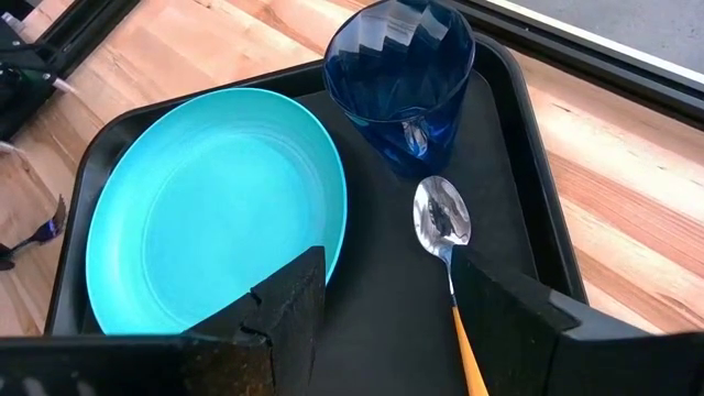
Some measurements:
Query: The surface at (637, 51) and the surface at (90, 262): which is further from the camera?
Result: the surface at (90, 262)
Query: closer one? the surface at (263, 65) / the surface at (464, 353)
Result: the surface at (464, 353)
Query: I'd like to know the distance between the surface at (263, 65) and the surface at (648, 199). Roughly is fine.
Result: 37 centimeters
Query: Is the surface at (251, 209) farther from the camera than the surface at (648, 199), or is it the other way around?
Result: the surface at (251, 209)
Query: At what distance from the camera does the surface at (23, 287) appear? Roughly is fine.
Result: 38 centimeters
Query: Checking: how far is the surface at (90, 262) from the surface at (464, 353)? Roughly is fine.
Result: 34 centimeters
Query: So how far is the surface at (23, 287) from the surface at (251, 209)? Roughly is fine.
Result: 28 centimeters
